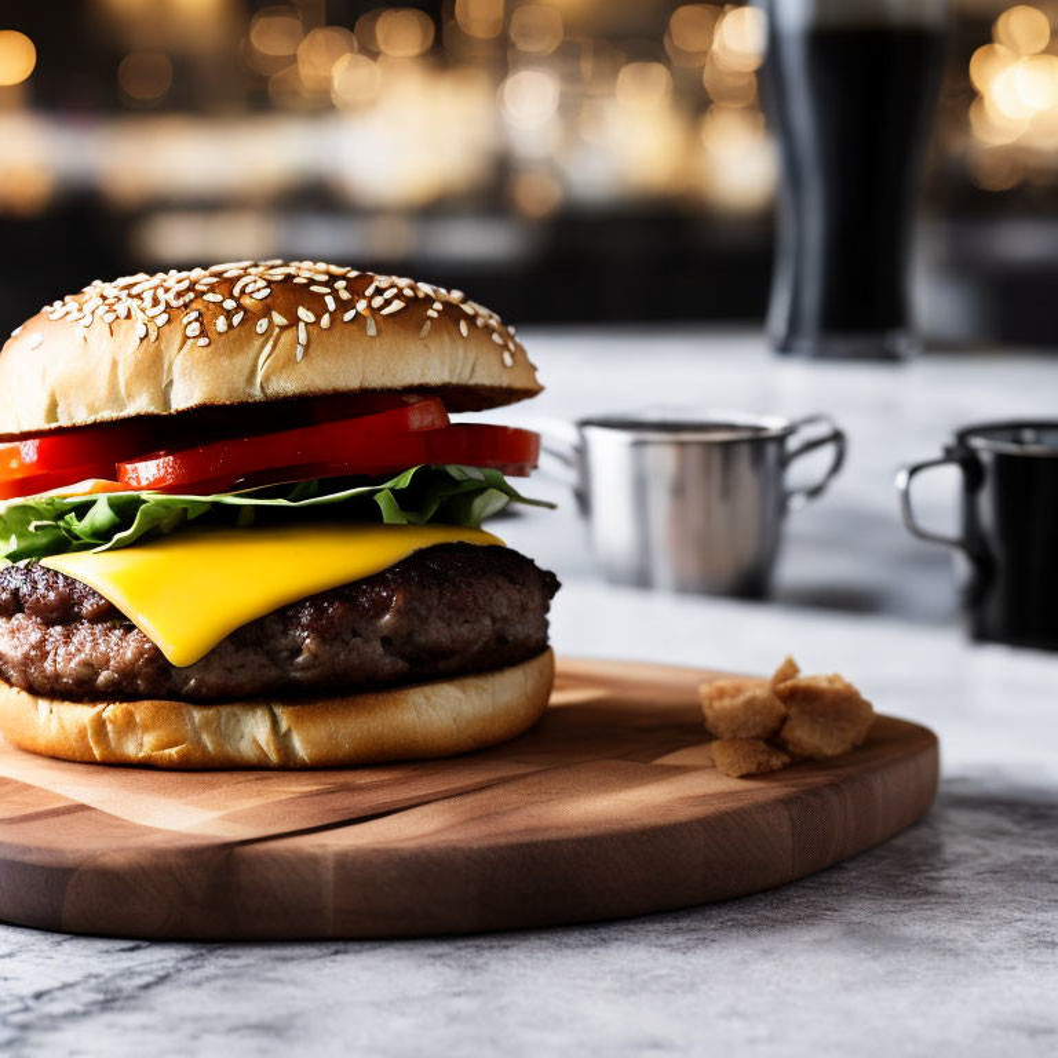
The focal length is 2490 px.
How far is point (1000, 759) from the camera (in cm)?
56.9
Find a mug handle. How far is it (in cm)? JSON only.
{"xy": [909, 509], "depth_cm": 67.3}
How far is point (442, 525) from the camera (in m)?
0.544
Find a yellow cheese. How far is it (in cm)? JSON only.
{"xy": [240, 573], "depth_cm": 50.7}
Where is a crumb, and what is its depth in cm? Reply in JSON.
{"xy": [823, 717], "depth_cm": 51.9}
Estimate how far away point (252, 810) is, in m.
0.478
